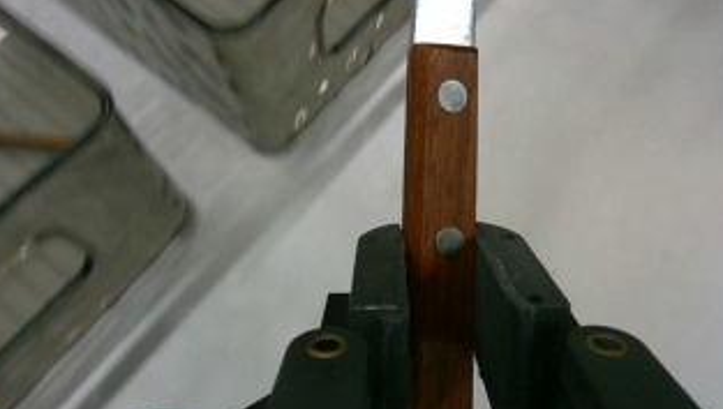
What is the true 3D distance from the spot at pixel [361, 206] to the spot at pixel [61, 322]? No need to be exact.

11 centimetres.

The spot at pixel [458, 324] — depth? No need to be exact.

8 centimetres.

Calculate the distance from the spot at pixel [458, 324] to the spot at pixel [192, 128]. No need to be exact.

17 centimetres.

